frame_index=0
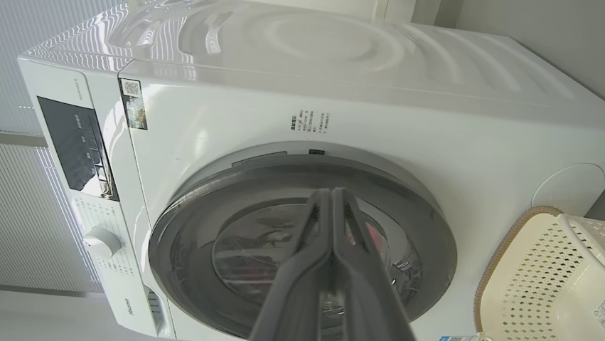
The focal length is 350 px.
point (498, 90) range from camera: 439 millimeters
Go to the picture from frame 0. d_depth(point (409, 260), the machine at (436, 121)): 74 millimeters
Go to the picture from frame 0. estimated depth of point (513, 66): 513 millimeters
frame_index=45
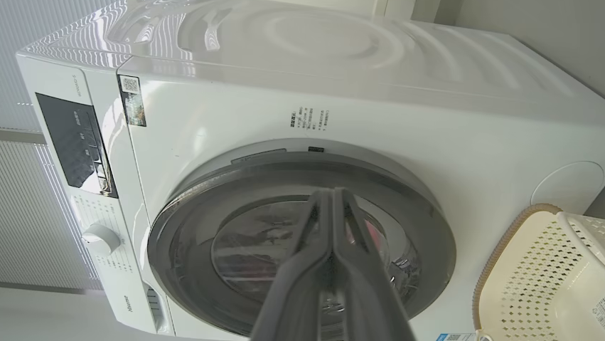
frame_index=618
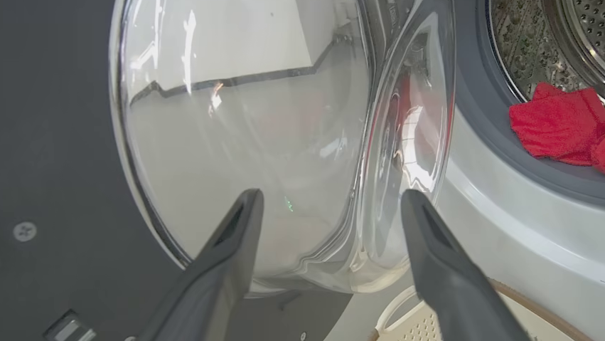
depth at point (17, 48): 114 millimeters
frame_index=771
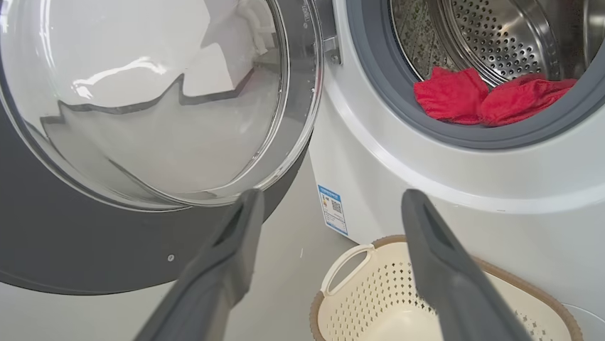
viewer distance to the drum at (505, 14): 595 millimeters
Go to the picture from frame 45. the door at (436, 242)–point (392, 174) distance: 116 millimeters
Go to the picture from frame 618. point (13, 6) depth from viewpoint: 110 millimeters
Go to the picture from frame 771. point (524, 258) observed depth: 409 millimeters
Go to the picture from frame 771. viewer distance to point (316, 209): 828 millimeters
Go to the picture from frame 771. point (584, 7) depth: 503 millimeters
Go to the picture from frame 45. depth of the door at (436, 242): 440 millimeters
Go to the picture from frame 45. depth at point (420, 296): 508 millimeters
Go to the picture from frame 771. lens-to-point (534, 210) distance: 371 millimeters
